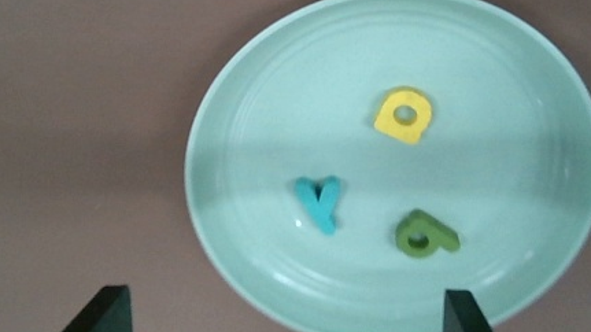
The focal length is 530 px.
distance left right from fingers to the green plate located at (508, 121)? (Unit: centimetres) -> 10.0 cm right.
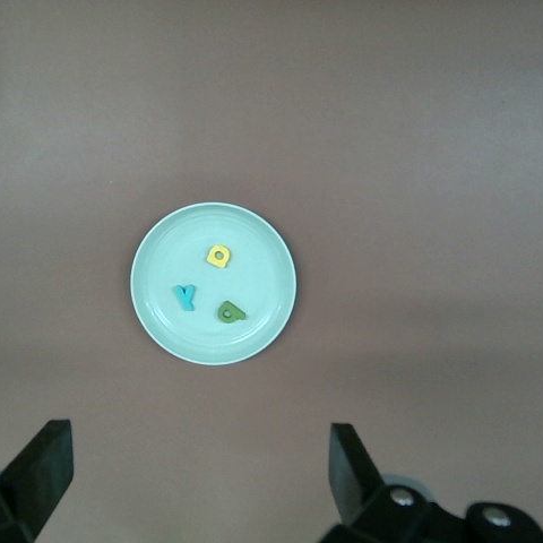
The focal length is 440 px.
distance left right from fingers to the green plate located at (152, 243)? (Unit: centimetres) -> 8.4 cm left.
